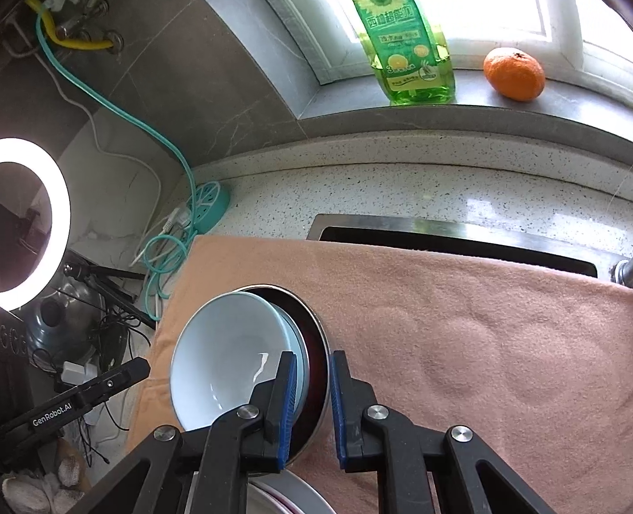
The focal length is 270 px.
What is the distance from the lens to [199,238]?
1.316 ft

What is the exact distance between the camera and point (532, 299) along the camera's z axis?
17.1cm

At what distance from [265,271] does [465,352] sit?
0.23 metres

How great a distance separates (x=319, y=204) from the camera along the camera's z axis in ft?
1.24

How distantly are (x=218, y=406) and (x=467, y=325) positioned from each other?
0.19 meters

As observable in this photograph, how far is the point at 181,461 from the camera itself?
5.3 cm

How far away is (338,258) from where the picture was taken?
276 millimetres

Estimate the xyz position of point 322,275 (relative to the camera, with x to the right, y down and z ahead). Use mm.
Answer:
(6, 18, 275)

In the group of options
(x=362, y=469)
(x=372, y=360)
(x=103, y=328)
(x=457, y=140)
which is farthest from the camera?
(x=103, y=328)

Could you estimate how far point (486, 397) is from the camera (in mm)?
153

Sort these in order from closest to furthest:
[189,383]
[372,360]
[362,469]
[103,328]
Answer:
1. [362,469]
2. [189,383]
3. [372,360]
4. [103,328]

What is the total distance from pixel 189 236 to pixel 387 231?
0.35 metres

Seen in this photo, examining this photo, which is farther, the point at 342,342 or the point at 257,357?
the point at 342,342

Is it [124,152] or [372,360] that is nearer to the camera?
[372,360]

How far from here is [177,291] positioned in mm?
369

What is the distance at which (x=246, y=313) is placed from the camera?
16.1cm

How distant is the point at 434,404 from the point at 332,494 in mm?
114

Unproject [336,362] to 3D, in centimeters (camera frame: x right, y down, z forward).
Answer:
(0.8, 4.3, 10.6)

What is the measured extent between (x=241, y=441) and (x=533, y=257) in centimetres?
29.1

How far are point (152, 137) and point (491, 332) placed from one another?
0.68 meters

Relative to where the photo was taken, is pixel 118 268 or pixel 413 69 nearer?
pixel 413 69

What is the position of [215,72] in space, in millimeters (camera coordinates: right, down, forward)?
(-140, -268, 308)

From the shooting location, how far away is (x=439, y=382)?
0.18 metres
